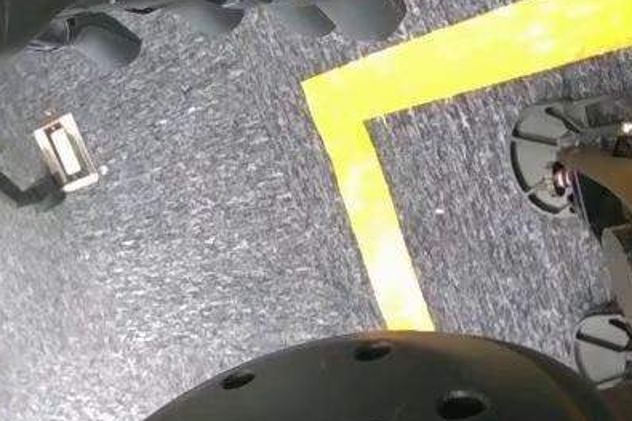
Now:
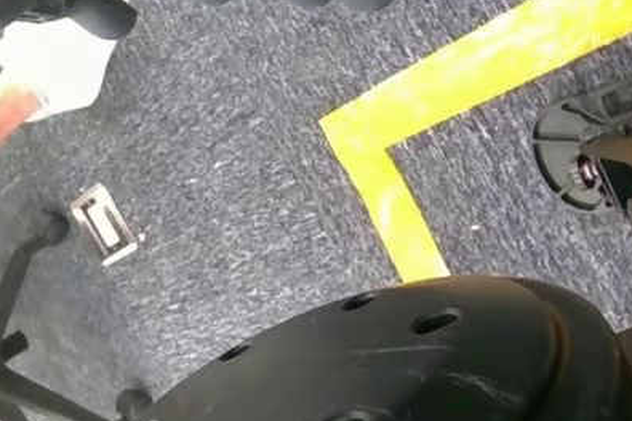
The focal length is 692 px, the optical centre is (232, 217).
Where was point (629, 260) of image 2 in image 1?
[581, 264]
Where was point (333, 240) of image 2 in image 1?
[297, 202]
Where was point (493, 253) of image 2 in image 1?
[452, 239]
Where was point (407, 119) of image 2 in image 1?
[390, 95]
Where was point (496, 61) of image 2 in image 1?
[489, 53]
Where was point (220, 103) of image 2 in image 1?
[202, 48]
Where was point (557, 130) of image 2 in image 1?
[536, 131]
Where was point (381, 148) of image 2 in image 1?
[360, 119]
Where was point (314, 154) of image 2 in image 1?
[291, 115]
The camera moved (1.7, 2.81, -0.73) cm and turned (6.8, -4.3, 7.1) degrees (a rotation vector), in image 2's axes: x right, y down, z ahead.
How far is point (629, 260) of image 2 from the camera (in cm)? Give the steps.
In image 1: (581, 264)
Lens distortion: small
Without the rotation = (581, 264) rotated by (-6.8, 4.3, -7.1) degrees = (662, 302)
Disparity in y = 302 - 260 = 42 px
Pixels from centre = 302 - 217 = 85 px
Depth = (focal length * move down - pixels from centre * move ahead) / disparity = (692 * 2.81 - 85 * (-0.73)) / 42 = (1944.52 - (-62.05)) / 42 = 2006.57 / 42 = 47.8 cm
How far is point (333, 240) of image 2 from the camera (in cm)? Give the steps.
In image 1: (297, 202)
Lens distortion: small
Without the rotation = (297, 202) rotated by (-6.8, 4.3, -7.1) degrees = (353, 273)
Disparity in y = 273 - 240 = 33 px
Pixels from centre = 273 - 217 = 56 px
Depth = (focal length * move down - pixels from centre * move ahead) / disparity = (692 * 2.81 - 56 * (-0.73)) / 33 = (1944.52 - (-40.88)) / 33 = 1985.4 / 33 = 60.2 cm
